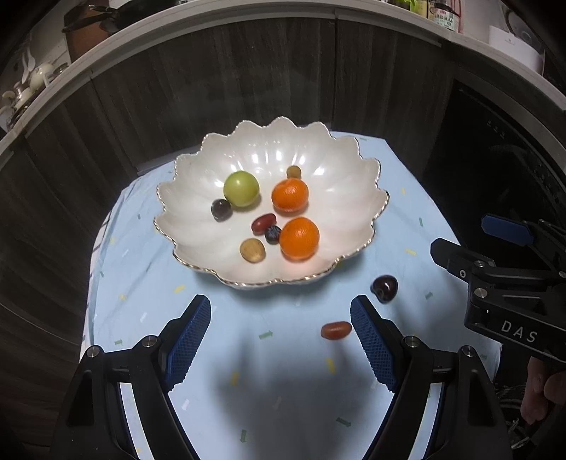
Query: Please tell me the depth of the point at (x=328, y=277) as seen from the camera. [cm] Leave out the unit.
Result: 24.0
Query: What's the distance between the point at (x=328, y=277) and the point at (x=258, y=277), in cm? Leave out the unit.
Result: 7.8
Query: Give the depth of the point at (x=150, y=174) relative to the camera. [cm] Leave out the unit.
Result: 38.1
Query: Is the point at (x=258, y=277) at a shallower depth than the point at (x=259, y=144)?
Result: Yes.
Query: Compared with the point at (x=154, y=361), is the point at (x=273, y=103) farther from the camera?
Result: Yes.
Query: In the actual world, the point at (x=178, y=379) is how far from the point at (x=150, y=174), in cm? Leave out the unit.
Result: 43.4
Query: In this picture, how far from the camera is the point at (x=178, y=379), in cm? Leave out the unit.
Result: 6.6
